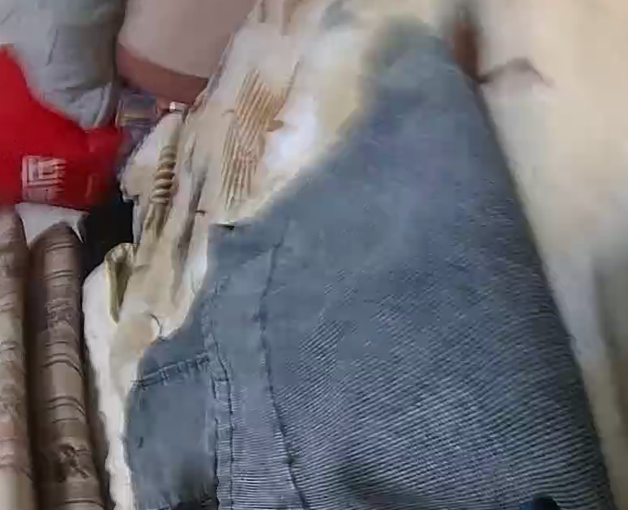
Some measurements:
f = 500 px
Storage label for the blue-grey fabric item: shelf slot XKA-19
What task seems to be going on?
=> Possibly handling or sorting fabric items
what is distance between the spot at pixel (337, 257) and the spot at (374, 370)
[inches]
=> 2.1 in
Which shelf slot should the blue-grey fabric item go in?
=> XKA-19
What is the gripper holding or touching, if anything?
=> No gripper is clearly visible
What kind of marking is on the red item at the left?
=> A pale, blocky printed mark
